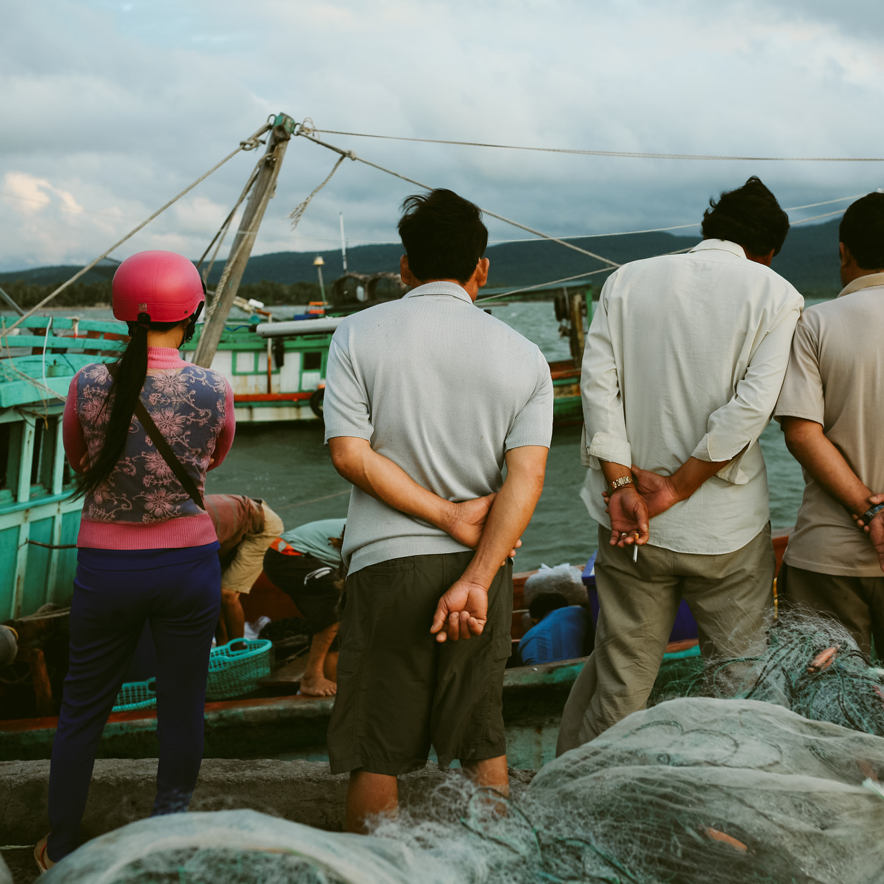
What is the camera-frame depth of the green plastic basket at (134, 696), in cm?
403.5
